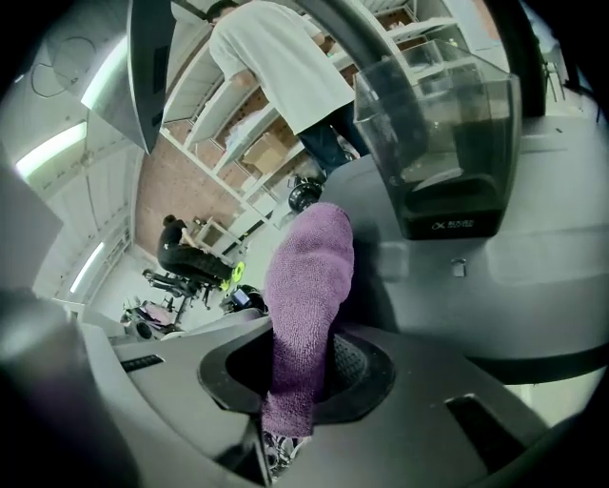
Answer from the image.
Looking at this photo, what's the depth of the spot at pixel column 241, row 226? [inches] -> About 105 inches
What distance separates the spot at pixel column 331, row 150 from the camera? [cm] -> About 60 centimetres
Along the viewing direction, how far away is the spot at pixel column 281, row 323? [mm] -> About 80 millimetres
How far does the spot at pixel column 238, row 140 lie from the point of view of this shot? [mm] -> About 1071 millimetres
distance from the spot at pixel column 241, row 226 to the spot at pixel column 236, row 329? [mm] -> About 2866 millimetres
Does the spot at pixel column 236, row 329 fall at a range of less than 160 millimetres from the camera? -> Yep
